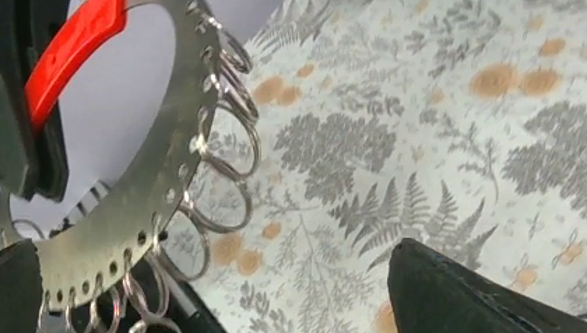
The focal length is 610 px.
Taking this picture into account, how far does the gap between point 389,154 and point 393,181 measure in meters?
0.03

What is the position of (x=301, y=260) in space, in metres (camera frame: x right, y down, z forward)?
(0.006, 0.089, 0.571)

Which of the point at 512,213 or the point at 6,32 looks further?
the point at 512,213

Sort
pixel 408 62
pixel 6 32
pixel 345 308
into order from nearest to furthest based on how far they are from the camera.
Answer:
pixel 6 32 → pixel 345 308 → pixel 408 62

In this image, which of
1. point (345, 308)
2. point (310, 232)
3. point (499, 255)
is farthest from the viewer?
point (310, 232)

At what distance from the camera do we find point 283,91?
0.74 metres

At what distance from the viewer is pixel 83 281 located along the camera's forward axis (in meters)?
0.18

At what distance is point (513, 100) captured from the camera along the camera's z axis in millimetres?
551

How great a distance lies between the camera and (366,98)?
65.3 centimetres

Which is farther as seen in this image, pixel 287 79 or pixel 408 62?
pixel 287 79

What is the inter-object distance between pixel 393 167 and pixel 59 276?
16.68 inches

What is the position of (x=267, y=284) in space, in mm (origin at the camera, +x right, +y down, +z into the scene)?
(-26, 113, 577)

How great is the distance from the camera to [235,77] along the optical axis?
0.519ft

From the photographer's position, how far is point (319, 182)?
61.8cm

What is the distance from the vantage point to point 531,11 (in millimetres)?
600

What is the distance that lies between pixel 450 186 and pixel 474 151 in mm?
38

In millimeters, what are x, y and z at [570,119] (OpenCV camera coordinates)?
(218, -37, 510)

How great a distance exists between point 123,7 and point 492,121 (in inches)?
16.86

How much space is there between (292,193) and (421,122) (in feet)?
0.47

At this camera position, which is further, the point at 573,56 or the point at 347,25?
the point at 347,25

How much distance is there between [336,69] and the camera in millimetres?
707

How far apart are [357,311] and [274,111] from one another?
0.972ft

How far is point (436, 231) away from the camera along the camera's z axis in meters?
0.51
